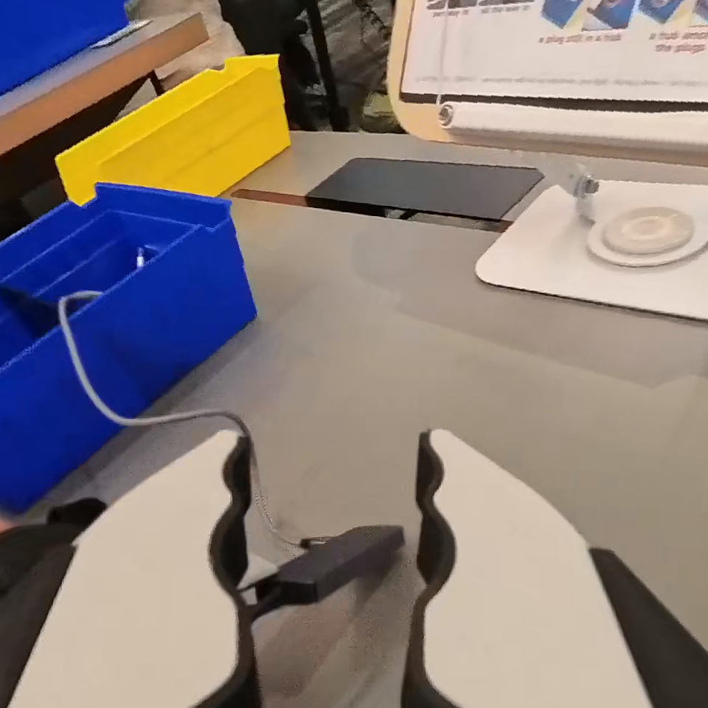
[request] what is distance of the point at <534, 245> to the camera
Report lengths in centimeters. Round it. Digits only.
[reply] 53
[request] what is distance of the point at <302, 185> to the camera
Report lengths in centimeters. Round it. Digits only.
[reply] 77
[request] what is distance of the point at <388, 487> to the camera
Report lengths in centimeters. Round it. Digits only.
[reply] 36
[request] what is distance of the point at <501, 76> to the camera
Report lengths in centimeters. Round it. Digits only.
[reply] 42
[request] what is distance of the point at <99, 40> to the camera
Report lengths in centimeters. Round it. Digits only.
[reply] 99
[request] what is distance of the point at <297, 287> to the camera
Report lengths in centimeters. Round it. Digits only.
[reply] 58
